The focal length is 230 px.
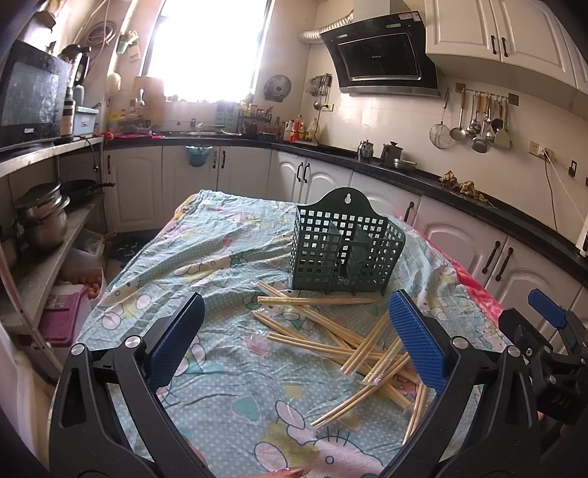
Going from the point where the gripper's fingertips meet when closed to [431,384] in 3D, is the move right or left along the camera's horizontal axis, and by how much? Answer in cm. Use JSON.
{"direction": "right", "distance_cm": 5.0}

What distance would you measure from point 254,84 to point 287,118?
505 millimetres

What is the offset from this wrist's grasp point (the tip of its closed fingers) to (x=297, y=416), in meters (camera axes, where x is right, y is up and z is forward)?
(0.003, -0.140, 0.035)

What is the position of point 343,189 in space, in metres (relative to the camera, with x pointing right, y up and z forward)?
(0.084, 0.075, 0.371)

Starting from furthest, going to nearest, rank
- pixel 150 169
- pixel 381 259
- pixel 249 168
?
pixel 249 168 → pixel 150 169 → pixel 381 259

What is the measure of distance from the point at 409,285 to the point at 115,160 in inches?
63.25

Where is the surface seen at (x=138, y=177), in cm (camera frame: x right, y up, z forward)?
(-100.6, 37.2, 118.8)

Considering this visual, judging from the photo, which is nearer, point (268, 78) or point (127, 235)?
point (127, 235)

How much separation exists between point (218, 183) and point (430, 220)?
1361mm

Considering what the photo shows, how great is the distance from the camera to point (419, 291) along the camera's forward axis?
1.279 feet

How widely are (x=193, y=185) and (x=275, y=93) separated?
1.280 meters

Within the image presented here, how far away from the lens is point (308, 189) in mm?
1380

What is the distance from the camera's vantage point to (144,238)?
4.469 feet

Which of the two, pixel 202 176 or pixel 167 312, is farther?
pixel 202 176

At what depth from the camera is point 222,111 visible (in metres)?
1.784

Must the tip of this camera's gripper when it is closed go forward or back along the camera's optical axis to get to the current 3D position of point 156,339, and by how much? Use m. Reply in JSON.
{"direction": "back", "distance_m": 0.065}

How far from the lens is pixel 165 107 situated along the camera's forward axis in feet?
4.936

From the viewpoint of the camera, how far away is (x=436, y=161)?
1154 mm

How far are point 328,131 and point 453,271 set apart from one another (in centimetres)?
177.6

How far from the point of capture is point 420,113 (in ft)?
3.831

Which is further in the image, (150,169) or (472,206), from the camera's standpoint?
(150,169)

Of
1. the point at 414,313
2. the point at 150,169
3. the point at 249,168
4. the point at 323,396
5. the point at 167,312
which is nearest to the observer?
the point at 414,313

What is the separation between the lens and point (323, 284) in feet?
1.185

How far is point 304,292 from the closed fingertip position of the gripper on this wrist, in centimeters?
23.1

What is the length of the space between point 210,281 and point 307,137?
1.882 meters

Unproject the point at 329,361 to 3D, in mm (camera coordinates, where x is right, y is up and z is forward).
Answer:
(42, -150, 235)

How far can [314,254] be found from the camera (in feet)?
1.100
